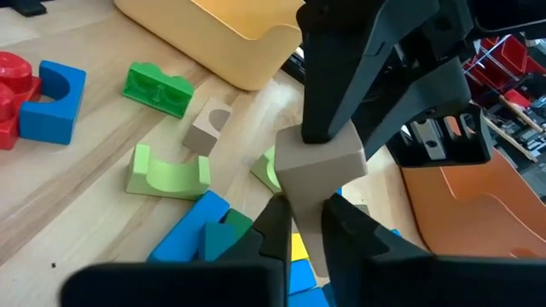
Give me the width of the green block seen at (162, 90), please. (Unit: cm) 3.6 cm
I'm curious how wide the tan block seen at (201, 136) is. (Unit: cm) 2.6 cm
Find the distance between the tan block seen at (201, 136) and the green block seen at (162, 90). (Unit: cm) 6.4 cm
